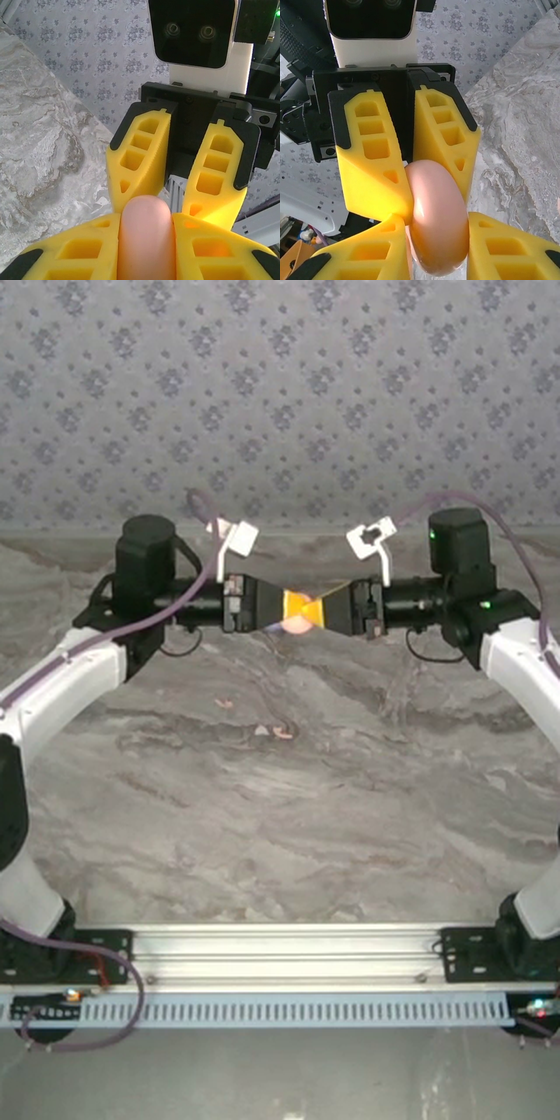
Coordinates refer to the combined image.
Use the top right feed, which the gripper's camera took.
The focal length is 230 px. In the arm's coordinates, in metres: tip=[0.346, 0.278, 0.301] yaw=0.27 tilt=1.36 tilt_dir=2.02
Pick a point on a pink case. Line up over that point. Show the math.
Pink case: pixel (437, 224)
Spot straight below the gripper: (437, 226)
Gap right in the picture: about 0.010 m
Gap up in the picture: about -0.007 m
Picture right, in the arm's axes = (cos(yaw), sin(yaw)) = (cos(0.27), sin(0.27)) = (0.964, 0.267)
Picture up, in the arm's axes = (-sin(yaw), cos(yaw)) = (-0.267, 0.964)
Move = gap right * picture right + gap up * picture up = 0.010 * (0.964, 0.267) + (-0.007) * (-0.267, 0.964) = (0.012, -0.004) m
Goal = tip + move = (0.346, 0.278) + (0.012, -0.004) = (0.358, 0.274) m
Length of the move = sqrt(0.012^2 + (-0.004)^2) = 0.013 m
Lined up already (within 0.02 m)? 0.013 < 0.02, so yes
